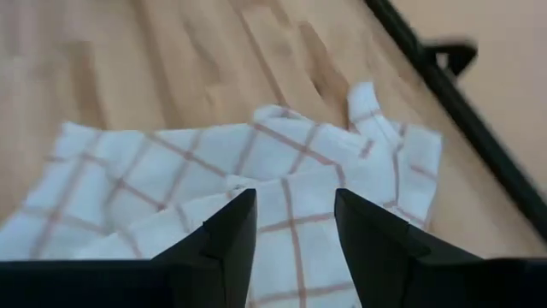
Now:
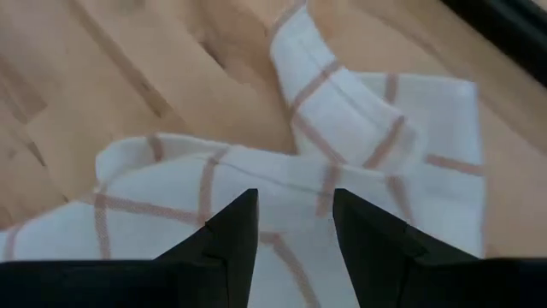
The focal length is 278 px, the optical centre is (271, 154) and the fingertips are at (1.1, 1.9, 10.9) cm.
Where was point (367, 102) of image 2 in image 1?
[388, 132]
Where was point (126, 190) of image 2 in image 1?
[272, 125]
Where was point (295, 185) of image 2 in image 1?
[352, 143]
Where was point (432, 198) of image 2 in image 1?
[409, 185]
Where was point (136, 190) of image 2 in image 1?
[277, 127]
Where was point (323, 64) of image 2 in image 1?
[373, 109]
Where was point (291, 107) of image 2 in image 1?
[352, 123]
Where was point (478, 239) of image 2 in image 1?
[427, 213]
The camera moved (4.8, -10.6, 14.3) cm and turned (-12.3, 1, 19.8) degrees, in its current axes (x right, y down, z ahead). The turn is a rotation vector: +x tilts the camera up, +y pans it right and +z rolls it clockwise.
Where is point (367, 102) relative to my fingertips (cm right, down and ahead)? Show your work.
Same point in image 1: (388, 132)
Lens distortion: small
Without the rotation = (388, 132) rotated by (12.3, -1, -19.8) degrees = (363, 31)
Parallax in y = 31 - 102 = -71 px
Pixels from centre = 31 - 154 = -123 px
Depth = (focal length · move down - pixels from centre · move ahead) / parallax = (278 · (-10.6) - (-123) · 14.3) / (-71) = (-2946.8 - (-1758.9)) / (-71) = -1187.9 / (-71) = 16.7 cm
Right of the camera = (x - centre x) · depth / focal length = (367 - 271) · 16.7 / 278 = 5.8 cm
Down from the camera = (y - centre y) · depth / focal length = (102 - 154) · 16.7 / 278 = -3.1 cm
Offset = (right, down, depth) - fingertips = (5.8, -3.1, 16.7) - (1.1, 1.9, 10.9) = (4.7, -5.0, 5.8) cm
Is that point where the fingertips would close? no
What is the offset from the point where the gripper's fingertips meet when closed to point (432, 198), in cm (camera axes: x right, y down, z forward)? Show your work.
Same point in image 1: (409, 185)
Lens distortion: small
Without the rotation = (409, 185) rotated by (12.3, -1, -19.8) degrees = (397, 78)
Parallax in y = 78 - 198 = -120 px
Pixels from centre = 78 - 154 = -76 px
Depth = (focal length · move down - pixels from centre · move ahead) / parallax = (278 · (-10.6) - (-76) · 14.3) / (-120) = (-2946.8 - (-1086.8)) / (-120) = -1860 / (-120) = 15.5 cm
Right of the camera = (x - centre x) · depth / focal length = (432 - 271) · 15.5 / 278 = 9.0 cm
Down from the camera = (y - centre y) · depth / focal length = (198 - 154) · 15.5 / 278 = 2.5 cm
Offset = (right, down, depth) - fingertips = (9.0, 2.5, 15.5) - (1.1, 1.9, 10.9) = (7.9, 0.6, 4.6) cm
Is that point where the fingertips would close? no
